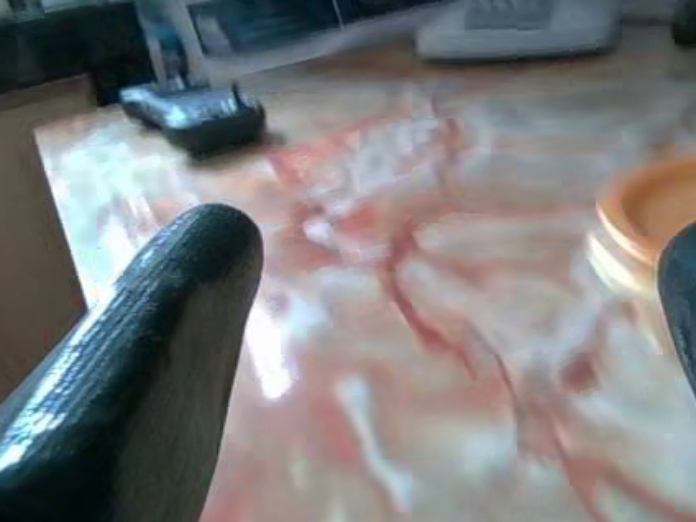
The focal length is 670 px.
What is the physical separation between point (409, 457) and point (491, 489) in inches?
1.38

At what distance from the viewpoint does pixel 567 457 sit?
0.790 ft

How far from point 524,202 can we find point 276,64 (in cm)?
65.5

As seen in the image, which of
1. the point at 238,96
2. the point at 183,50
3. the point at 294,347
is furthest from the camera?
the point at 183,50

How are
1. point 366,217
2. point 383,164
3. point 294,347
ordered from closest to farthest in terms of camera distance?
1. point 294,347
2. point 366,217
3. point 383,164

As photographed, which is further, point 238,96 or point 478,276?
point 238,96

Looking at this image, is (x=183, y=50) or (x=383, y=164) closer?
(x=383, y=164)

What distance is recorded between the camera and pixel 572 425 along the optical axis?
252 millimetres

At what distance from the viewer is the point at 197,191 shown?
21.51 inches

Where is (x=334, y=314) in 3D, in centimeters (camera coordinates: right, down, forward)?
(-0.7, 2.7, 35.3)

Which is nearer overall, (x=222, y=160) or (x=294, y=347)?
(x=294, y=347)

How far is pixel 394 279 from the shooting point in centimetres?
37.2

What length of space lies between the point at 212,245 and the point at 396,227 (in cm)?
33.7

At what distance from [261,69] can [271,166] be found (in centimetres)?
46.6

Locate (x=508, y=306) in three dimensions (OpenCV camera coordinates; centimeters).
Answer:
(8.0, 2.2, 32.9)

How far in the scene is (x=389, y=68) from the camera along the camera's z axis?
0.81m

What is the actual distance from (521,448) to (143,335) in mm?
206

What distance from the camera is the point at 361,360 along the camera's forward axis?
0.32m

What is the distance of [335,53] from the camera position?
0.93 m

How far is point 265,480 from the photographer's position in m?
0.26

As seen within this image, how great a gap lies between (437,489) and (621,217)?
0.428 ft

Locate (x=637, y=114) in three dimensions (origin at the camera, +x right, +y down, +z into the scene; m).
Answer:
(0.239, -0.121, 0.524)

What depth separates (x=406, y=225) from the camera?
42.5cm
